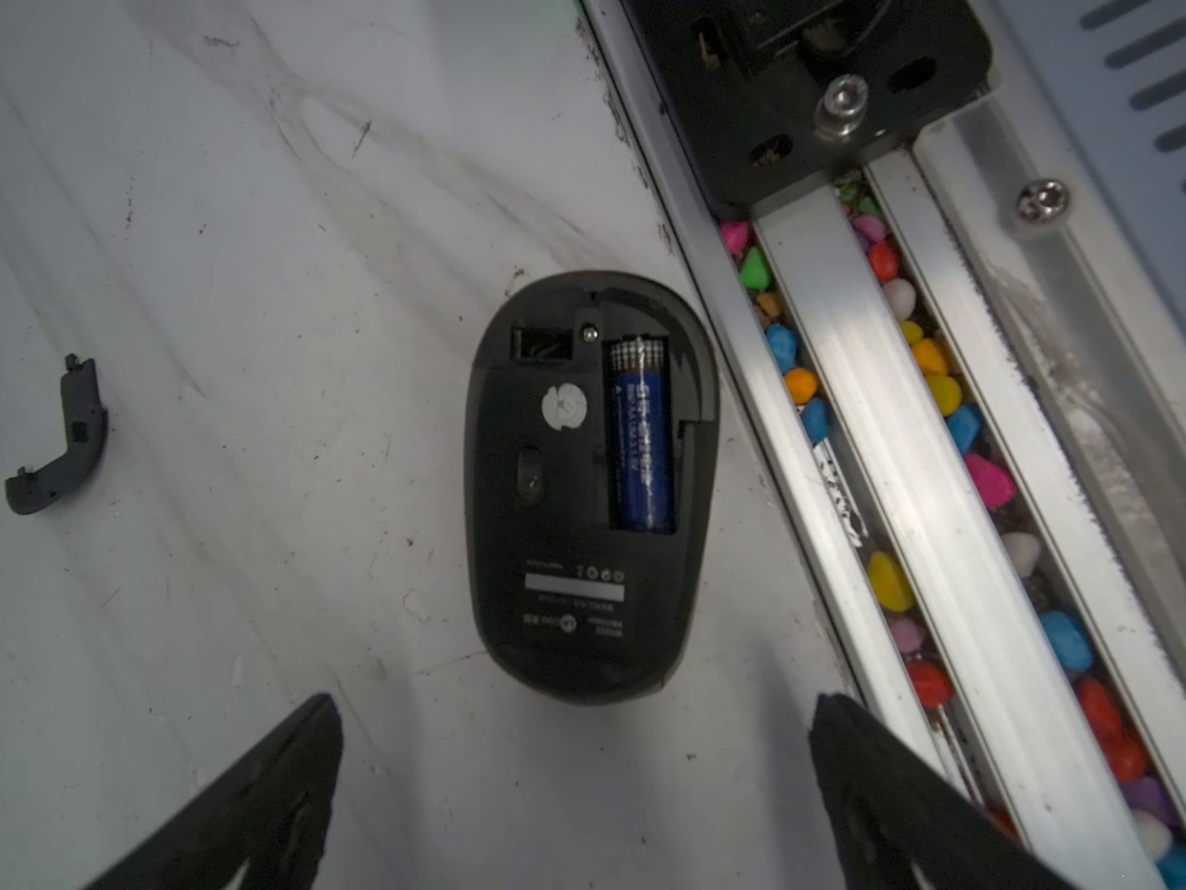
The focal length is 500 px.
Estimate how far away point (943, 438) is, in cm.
12.3
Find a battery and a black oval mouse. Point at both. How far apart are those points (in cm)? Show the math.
Battery: pixel (640, 461), depth ≈ 11.1 cm
Black oval mouse: pixel (591, 412), depth ≈ 11.3 cm
Difference in the image plane ≈ 1.5 cm
Depth difference = 11.3 − 11.1 = 0.2 cm
Total distance = √(difference in the image plane² + depth difference²) = √(1.5² + 0.2²) = 1.5 cm
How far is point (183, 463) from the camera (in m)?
0.187
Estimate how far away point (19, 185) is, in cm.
23.2
